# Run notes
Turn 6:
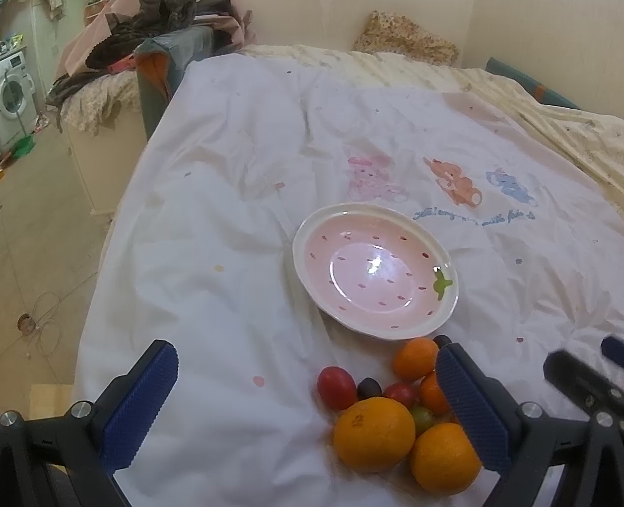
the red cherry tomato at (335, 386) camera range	23.1 centimetres.
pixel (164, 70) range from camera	41.4 centimetres.
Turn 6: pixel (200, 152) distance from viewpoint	42.7 centimetres.
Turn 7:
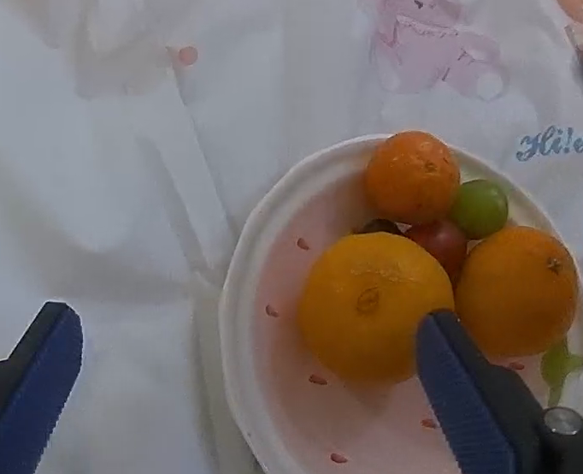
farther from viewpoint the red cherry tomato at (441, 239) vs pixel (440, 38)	Pixel (440, 38).
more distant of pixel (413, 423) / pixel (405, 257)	Pixel (413, 423).
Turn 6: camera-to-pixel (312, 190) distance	43.2 centimetres.
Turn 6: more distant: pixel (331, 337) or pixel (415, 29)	Pixel (415, 29).
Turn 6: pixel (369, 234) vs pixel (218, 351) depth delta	15.5 centimetres.
